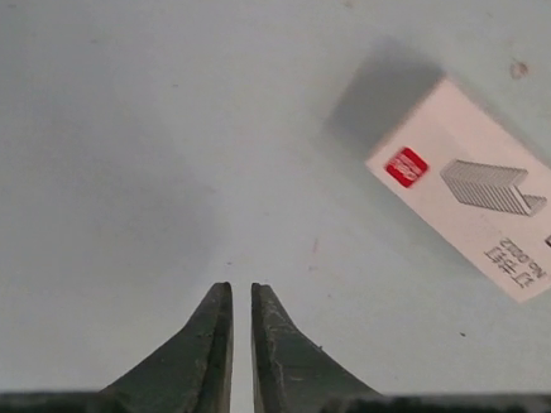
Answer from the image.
which is nearer, pixel (x=397, y=292) or pixel (x=530, y=281)
=> Pixel (x=530, y=281).
I'm checking: pixel (x=72, y=87) further than 0.08 metres from the camera?
=> Yes.
Checking: how far is pixel (x=266, y=341) from my camera right now? Round it.
=> About 0.10 metres.
How much distance separates the camera from pixel (x=274, y=288)? Round it.
=> About 0.18 metres.
How far from the camera would you say pixel (x=135, y=167) is? Round it.
=> About 0.18 metres.
What's the z-distance of pixel (x=244, y=246) from the camera? Round it.
=> About 0.18 metres.
